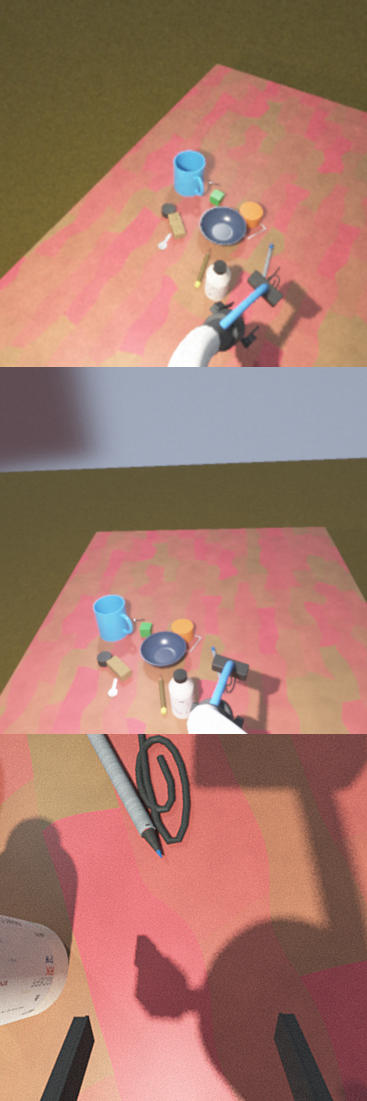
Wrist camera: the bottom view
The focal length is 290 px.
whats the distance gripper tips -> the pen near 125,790 about 129 millimeters
